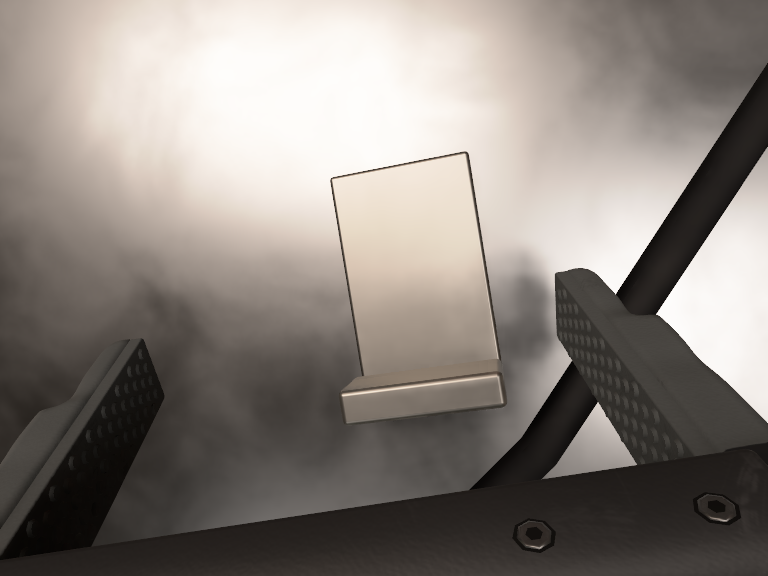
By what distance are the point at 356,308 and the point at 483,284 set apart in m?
0.05

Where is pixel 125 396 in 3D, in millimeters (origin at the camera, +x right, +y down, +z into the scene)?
(-63, 27, 146)

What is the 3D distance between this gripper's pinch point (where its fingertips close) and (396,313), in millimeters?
66

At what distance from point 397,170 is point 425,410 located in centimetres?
9.1

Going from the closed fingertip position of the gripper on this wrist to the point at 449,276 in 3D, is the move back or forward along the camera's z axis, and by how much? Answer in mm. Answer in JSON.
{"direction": "forward", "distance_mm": 60}

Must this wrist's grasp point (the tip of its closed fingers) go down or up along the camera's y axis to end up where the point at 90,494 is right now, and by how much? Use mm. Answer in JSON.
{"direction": "down", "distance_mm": 29}

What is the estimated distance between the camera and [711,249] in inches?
8.30

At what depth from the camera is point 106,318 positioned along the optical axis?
253mm

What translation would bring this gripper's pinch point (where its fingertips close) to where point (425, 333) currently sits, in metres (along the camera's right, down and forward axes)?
(0.024, 0.004, 0.063)

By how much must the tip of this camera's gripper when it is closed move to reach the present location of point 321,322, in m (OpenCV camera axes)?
(-0.016, 0.000, 0.073)

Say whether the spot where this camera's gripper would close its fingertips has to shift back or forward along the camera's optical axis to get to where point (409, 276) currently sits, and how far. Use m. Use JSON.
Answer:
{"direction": "forward", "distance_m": 0.063}

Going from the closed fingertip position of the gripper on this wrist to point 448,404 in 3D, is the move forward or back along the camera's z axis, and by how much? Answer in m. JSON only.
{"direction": "forward", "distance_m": 0.025}

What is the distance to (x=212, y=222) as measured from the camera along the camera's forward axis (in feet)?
0.80

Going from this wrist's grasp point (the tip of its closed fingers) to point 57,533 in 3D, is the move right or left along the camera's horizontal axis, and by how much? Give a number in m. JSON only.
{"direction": "left", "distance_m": 0.052}

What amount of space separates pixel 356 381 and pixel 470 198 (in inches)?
3.11

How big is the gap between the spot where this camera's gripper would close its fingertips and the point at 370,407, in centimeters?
3.9

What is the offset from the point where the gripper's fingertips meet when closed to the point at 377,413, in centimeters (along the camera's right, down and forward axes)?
(0.6, 2.7, 2.9)

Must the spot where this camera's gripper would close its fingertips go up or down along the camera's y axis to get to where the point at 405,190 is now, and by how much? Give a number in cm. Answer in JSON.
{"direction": "up", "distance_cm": 5.0}

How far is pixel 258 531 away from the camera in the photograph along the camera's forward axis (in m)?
0.07

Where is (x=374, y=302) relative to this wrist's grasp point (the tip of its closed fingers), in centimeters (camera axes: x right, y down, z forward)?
(0.5, -0.8, 6.6)
